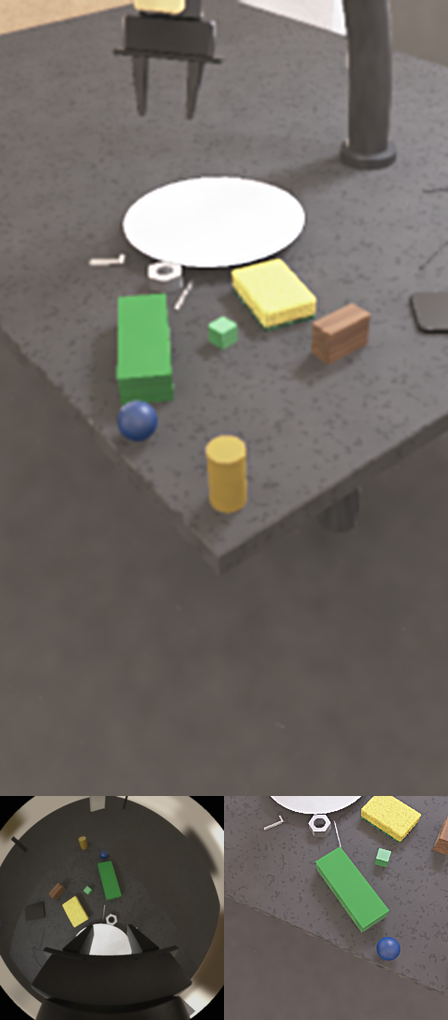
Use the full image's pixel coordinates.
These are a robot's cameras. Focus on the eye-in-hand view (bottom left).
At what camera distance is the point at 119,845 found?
4.164 ft

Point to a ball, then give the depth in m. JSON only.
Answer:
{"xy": [104, 855], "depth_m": 0.303}

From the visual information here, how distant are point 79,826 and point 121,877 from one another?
6.939ft

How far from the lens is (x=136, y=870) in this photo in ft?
4.180

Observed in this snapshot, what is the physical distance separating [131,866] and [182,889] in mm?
1252

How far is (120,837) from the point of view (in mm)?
1284

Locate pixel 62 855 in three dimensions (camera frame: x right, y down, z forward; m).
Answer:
(-0.908, -0.960, 1.158)

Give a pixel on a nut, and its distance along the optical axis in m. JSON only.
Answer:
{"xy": [111, 923], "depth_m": 0.310}

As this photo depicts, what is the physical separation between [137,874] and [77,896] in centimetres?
122.0

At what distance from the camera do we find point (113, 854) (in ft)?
4.096

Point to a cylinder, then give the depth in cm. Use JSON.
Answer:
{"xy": [83, 843], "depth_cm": 28.4}

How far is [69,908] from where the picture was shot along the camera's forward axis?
290 mm

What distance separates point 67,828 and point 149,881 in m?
2.303

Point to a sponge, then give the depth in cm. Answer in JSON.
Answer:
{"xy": [75, 911], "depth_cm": 29.1}

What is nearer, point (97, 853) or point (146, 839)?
point (97, 853)

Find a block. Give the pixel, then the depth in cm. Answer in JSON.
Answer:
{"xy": [87, 890], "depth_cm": 30.3}

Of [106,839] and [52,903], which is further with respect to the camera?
[106,839]

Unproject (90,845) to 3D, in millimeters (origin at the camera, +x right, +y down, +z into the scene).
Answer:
(-108, -313, 335)

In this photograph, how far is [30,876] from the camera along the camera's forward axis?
3.508 feet

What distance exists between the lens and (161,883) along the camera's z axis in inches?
51.79

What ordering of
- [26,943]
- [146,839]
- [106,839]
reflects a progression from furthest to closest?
1. [146,839]
2. [106,839]
3. [26,943]

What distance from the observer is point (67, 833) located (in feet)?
3.869
